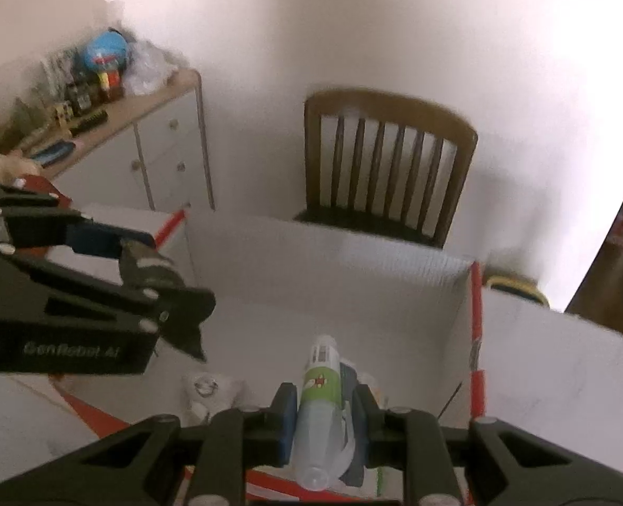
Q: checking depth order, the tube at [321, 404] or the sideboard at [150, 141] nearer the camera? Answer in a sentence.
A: The nearer one is the tube.
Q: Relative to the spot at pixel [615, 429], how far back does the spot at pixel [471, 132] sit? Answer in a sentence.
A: The gap is 572 mm.
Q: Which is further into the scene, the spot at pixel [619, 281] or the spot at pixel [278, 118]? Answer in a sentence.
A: It's the spot at pixel [619, 281].
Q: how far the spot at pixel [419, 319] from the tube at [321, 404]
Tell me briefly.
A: roughly 267 mm
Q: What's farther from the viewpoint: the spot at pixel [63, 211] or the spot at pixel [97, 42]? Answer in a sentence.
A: I'd go with the spot at pixel [97, 42].
